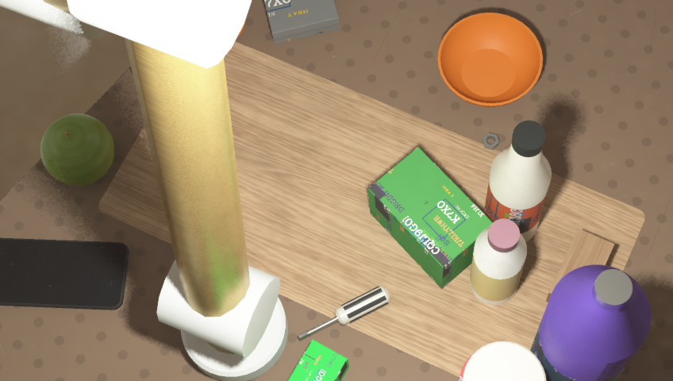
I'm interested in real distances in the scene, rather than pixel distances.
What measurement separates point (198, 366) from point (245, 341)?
137 millimetres

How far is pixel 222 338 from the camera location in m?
1.140

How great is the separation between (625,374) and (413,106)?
1.243ft

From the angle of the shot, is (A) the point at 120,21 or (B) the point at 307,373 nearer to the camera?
(A) the point at 120,21

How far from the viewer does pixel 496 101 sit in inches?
53.38

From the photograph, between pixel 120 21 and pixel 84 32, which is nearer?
pixel 120 21

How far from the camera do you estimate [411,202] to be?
1.251 metres

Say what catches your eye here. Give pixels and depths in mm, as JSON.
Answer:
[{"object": "bowl", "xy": [490, 59], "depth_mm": 1387}, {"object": "bottle", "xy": [520, 180], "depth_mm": 1156}]

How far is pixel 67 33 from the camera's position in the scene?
1669 millimetres

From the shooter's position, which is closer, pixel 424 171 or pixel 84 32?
pixel 84 32

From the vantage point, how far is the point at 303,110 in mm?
1381

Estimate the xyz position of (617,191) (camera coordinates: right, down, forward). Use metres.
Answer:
(0.310, 0.001, 1.323)

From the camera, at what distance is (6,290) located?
131.6 cm

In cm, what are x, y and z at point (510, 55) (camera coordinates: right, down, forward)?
(20.1, -15.5, 138.5)

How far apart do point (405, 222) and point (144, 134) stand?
33.9 centimetres

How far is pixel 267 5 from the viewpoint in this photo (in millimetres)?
1403

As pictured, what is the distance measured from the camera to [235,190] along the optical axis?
3.190ft

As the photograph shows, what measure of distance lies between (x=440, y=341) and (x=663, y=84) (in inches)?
15.55
